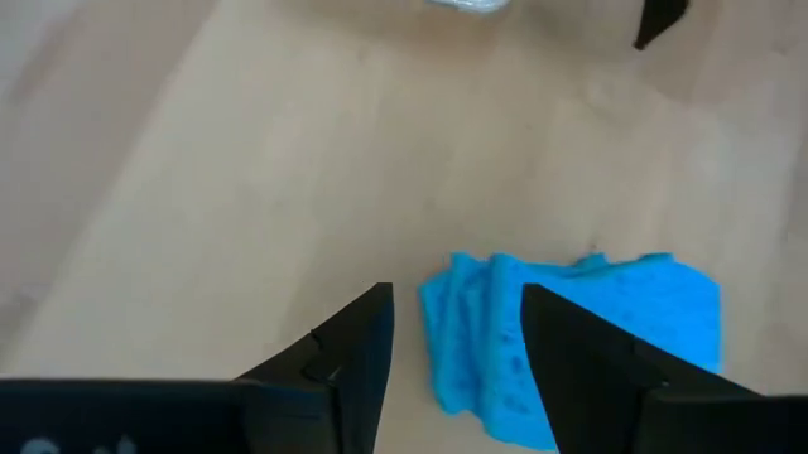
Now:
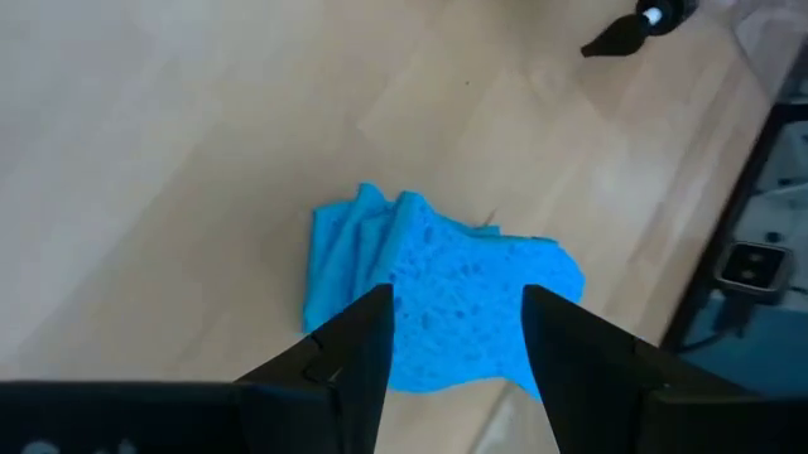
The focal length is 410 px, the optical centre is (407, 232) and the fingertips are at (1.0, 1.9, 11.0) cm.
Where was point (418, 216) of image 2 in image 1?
[512, 275]
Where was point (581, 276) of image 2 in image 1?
[713, 285]
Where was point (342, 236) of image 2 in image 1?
[450, 307]
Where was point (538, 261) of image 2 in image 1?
[653, 282]
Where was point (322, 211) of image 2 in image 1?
[426, 287]
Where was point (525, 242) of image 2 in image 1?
[634, 266]
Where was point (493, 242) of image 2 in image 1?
[595, 277]
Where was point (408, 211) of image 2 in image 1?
[501, 272]
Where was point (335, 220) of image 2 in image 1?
[439, 293]
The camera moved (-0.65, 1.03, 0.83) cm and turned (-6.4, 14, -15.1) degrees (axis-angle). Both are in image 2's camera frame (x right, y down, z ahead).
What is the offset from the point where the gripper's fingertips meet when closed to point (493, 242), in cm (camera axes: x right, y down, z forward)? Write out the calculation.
Same point in image 1: (595, 277)
Lens distortion: small
Corrected for the turn = (595, 277) rotated by (6.4, -14, 15.1) degrees = (473, 261)
Shift in x = 473 - 493 = -20 px
Pixels from centre = 473 - 407 = 66 px
Depth = (focal length × move right - pixels from centre × move ahead) / shift = (410 × (-0.65) - 66 × 0.83) / (-20) = (-266.5 - 54.78) / (-20) = -321.28 / (-20) = 16.1 cm
Right of the camera = (x - centre x) × depth / focal length = (493 - 407) × 16.1 / 410 = 3.4 cm
Down from the camera = (y - centre y) × depth / focal length = (242 - 232) × 16.1 / 410 = 0.4 cm
Offset = (right, down, depth) - fingertips = (3.4, 0.4, 16.1) - (1.0, 1.9, 11.0) = (2.4, -1.5, 5.1) cm
Between the fingers? no
